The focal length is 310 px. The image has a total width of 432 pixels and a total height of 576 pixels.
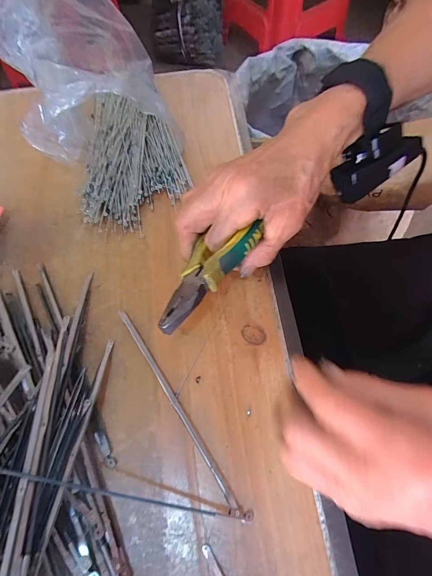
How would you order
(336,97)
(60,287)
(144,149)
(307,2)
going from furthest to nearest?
1. (307,2)
2. (144,149)
3. (60,287)
4. (336,97)

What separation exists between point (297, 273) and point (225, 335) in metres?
0.179

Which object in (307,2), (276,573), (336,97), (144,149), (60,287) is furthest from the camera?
(307,2)

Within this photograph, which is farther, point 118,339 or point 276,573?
point 118,339

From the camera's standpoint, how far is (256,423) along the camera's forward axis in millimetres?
227

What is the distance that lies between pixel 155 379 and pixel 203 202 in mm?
142

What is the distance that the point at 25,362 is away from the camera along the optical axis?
243 millimetres

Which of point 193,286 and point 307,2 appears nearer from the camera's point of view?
point 193,286

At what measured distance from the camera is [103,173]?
0.319 meters

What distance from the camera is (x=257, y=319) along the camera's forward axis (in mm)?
269

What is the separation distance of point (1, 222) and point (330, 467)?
349 mm

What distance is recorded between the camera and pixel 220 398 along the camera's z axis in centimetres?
23.6

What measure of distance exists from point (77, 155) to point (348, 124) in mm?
244

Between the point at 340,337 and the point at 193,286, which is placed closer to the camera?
the point at 193,286

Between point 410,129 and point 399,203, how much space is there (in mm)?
89

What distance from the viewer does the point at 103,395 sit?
0.238m

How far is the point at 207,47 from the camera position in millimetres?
1424

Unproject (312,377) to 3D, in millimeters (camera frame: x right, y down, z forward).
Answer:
(54, 52, 171)

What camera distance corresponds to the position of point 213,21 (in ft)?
4.579

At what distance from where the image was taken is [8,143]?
36.9 cm

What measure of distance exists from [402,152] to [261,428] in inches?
9.98

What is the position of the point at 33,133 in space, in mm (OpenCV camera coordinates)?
(-168, -138, 308)

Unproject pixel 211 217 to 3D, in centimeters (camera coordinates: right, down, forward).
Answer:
(-0.4, -5.2, 25.3)
